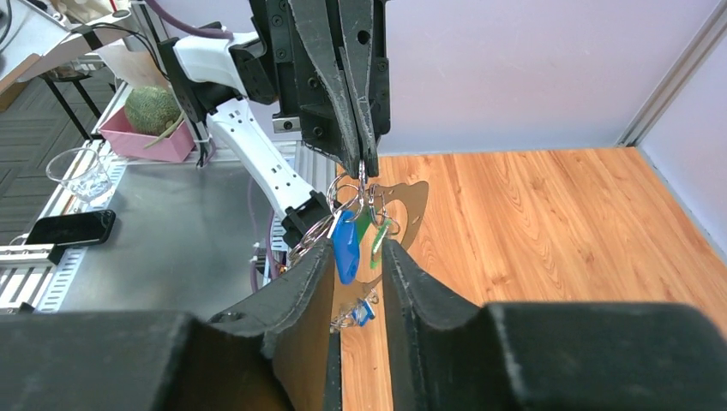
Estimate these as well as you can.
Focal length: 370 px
> How far should I advance the hand so its fingertips are level with the blue-capped key @ x=346, y=252 (mm)? Number only.
11
